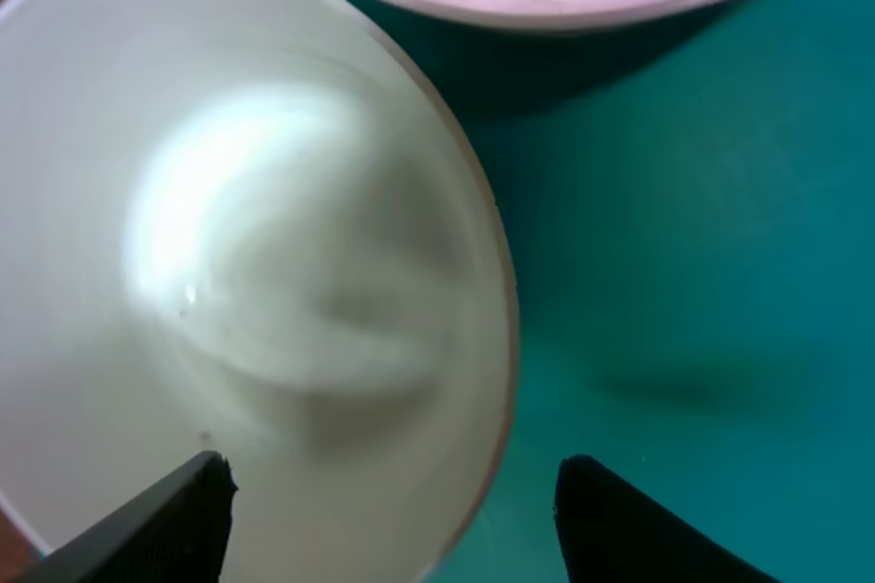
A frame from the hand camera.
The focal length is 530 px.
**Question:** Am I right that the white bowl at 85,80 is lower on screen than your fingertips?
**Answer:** no

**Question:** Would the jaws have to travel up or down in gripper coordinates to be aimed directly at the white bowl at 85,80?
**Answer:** up

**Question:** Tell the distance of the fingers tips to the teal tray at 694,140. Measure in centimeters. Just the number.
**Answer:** 9.1

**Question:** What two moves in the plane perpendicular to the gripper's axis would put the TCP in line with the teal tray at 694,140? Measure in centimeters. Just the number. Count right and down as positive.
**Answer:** (6.2, -5.4)

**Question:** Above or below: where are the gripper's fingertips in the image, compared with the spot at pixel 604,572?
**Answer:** above

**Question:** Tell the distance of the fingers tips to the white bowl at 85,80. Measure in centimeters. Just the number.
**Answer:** 9.3

